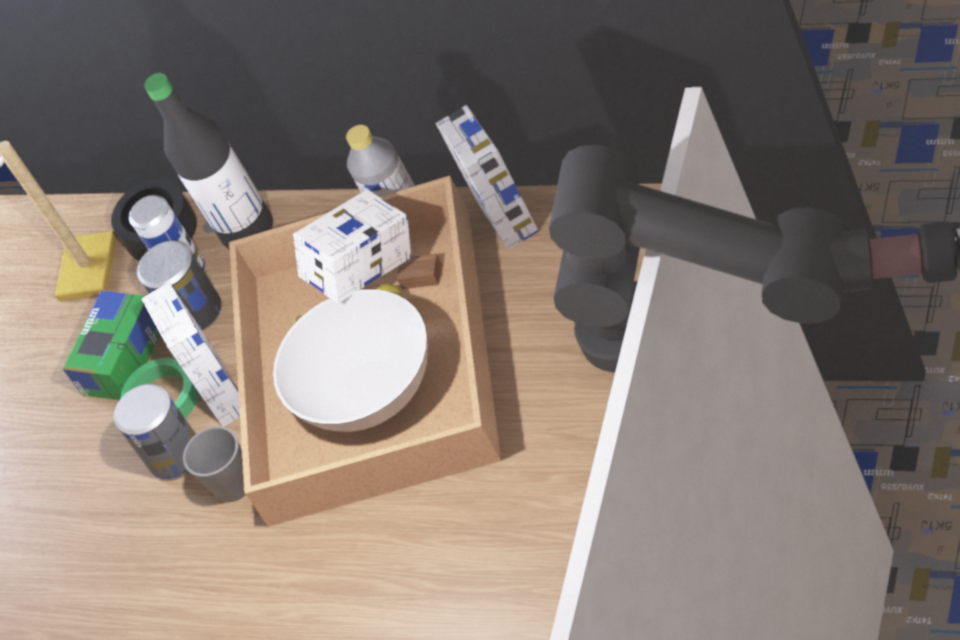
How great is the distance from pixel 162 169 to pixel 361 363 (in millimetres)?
933

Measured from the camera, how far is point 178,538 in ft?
12.358

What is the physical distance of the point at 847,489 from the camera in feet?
14.015

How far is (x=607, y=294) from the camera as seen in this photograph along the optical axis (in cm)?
357.9

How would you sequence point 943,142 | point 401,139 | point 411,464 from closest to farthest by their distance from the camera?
point 411,464
point 401,139
point 943,142

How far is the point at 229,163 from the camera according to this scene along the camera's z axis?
3914 mm

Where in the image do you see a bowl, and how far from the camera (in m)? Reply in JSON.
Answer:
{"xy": [352, 361], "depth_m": 3.830}

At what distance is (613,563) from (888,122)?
1.749m

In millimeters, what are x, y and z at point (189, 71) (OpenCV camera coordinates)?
(-419, -358, 4426)

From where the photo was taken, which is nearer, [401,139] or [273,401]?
[273,401]

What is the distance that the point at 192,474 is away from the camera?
146.70 inches

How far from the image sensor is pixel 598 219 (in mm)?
3461

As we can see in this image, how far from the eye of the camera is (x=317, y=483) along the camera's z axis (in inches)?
144.65

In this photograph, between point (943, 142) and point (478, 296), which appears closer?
point (478, 296)

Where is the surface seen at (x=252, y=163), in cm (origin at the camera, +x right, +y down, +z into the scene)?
(-34.0, -23.4, 458.3)

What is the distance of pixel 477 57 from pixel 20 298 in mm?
711

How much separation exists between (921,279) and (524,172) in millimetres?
719

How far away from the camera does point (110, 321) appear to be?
3935 mm
